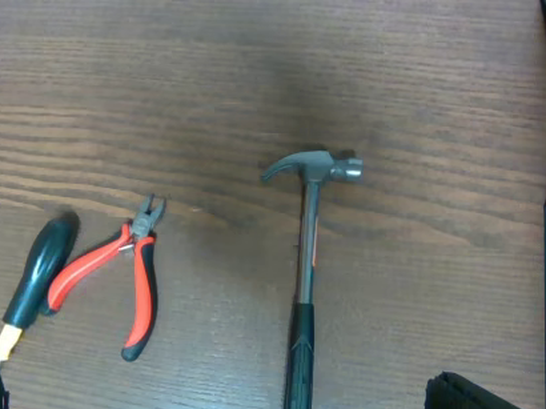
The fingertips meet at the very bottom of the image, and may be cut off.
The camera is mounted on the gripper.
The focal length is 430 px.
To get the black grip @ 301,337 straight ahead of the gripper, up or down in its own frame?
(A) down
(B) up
A
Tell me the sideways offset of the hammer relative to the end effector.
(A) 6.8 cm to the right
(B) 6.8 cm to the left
A
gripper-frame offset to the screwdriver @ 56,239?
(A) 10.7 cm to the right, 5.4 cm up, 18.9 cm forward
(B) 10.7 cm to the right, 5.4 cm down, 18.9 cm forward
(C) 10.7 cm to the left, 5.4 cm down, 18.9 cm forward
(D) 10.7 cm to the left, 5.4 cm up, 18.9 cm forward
C
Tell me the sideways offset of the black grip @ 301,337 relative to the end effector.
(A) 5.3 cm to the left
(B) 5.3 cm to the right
B
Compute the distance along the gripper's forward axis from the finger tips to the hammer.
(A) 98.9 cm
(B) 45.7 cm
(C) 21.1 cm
C
